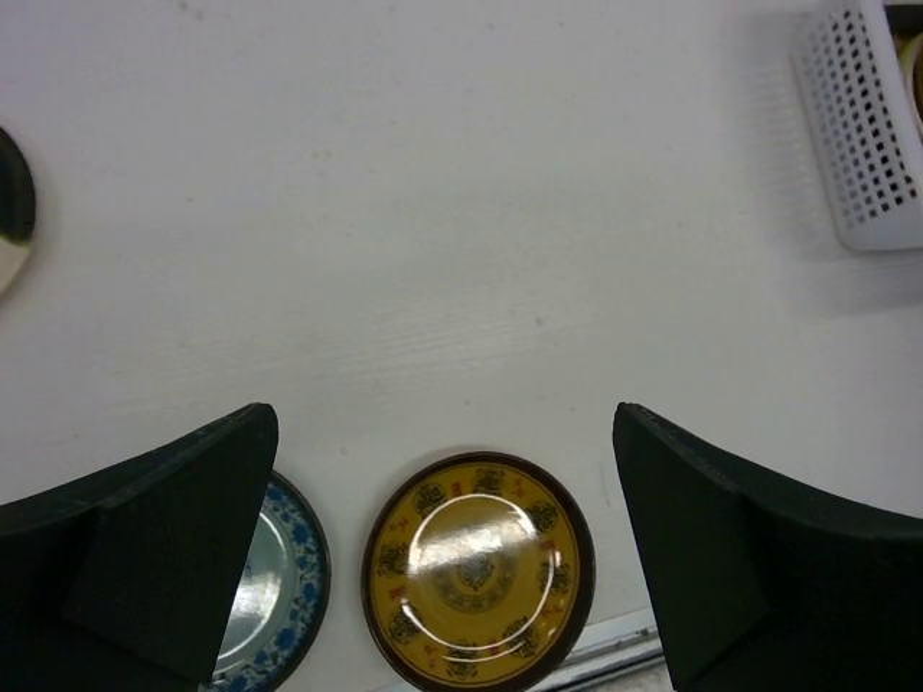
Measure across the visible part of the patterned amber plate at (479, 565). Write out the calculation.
Real span ≈ 15.0 cm
Edges: (362, 572), (594, 572)
Span in the image = 594 - 362 = 232 px
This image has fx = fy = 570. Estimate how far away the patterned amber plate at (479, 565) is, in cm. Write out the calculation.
Distance = focal length * real span / span in the image = 570 * 15.0 / 232 = 36.9 cm
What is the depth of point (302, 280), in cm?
36.3
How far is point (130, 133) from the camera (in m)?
0.352
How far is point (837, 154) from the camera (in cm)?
44.1
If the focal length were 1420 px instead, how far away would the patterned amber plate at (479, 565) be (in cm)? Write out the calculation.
Distance = focal length * real span / span in the image = 1420 * 15.0 / 232 = 91.8 cm
